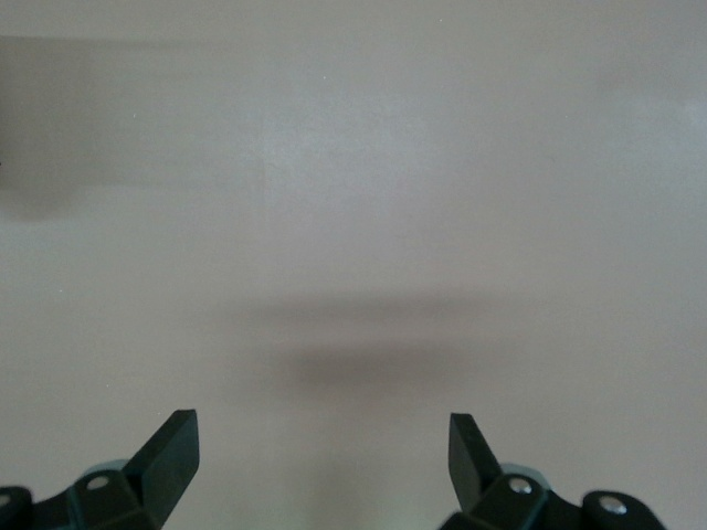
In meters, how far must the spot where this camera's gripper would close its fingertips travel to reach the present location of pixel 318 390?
0.437

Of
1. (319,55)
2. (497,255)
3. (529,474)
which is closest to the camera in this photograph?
(319,55)

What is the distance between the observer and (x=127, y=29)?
522mm

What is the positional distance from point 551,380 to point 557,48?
0.442 m

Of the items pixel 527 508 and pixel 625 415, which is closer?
pixel 527 508

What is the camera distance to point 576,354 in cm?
59.1

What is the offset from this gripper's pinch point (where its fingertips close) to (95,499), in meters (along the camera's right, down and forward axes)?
(-0.049, -0.006, -0.066)

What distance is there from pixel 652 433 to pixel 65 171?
2.878 feet

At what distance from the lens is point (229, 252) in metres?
0.559

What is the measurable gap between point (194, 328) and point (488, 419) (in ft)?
1.389

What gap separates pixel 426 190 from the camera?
21.96 inches

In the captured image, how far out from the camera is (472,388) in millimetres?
591

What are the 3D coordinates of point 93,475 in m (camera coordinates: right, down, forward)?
(-0.066, 0.053, 0.107)

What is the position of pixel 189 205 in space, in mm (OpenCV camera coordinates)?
(-215, -78, 550)

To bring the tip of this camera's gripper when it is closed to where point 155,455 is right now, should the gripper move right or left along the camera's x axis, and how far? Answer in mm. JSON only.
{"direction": "left", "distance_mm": 46}

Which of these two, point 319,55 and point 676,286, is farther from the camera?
point 676,286

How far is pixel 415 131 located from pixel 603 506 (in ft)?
1.665

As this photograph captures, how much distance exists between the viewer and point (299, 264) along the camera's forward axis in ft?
1.849

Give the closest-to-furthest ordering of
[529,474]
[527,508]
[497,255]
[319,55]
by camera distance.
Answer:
1. [527,508]
2. [319,55]
3. [497,255]
4. [529,474]

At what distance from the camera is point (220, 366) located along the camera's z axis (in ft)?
1.890

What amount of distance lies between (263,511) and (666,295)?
0.641 m

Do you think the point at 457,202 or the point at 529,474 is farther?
the point at 529,474

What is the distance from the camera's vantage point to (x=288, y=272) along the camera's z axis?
0.564 meters

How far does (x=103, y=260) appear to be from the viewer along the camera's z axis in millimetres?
555

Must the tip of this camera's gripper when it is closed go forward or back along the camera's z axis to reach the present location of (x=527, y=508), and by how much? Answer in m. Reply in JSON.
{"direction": "back", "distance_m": 0.068}

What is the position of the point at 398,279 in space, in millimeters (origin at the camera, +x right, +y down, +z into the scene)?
(56, 18, 570)

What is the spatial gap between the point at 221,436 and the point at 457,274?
393mm
